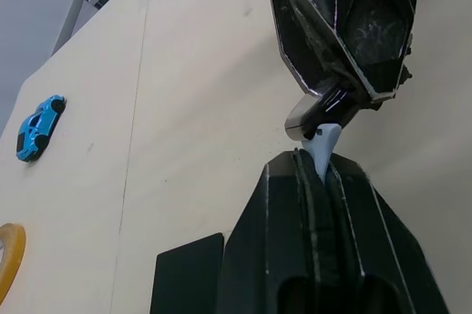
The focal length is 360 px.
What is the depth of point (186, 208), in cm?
23.4
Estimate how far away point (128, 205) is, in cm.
27.8
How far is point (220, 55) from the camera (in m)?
0.30
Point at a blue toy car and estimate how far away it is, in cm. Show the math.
Location: (35, 133)
Edges: (22, 160), (52, 96)
Span in the image = √((52 − 22)² + (160 − 96)²) = 71 px
Actual span ≈ 9.3 cm
Distance from the camera = focal length × actual span / span in the image = 360 × 9.3 / 71 = 47.2 cm
